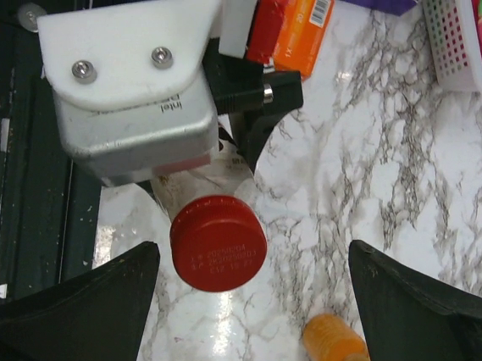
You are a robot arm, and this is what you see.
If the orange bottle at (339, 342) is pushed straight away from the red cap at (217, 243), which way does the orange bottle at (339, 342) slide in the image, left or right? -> Right
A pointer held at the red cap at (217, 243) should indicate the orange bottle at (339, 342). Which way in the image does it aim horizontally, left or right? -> Right
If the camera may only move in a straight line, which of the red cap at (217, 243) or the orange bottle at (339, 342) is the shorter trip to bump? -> The red cap
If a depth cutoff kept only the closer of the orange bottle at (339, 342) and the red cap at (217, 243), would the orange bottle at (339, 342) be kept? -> No
